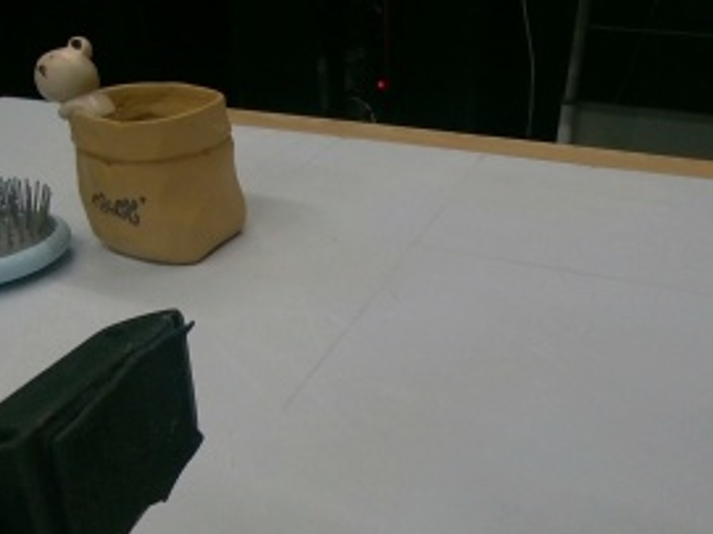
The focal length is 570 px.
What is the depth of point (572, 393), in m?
0.22
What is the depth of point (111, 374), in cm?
6.9
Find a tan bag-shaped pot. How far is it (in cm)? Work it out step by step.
Pixel: (153, 151)
Opposite edges: (79, 186), (232, 161)
Span in the image = √((232 - 79)² + (186 - 161)²) = 155 px
True span ≈ 7.9 cm
Distance = focal length × true span / span in the image = 570 × 7.9 / 155 = 29.1 cm
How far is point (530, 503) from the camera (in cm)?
18.0
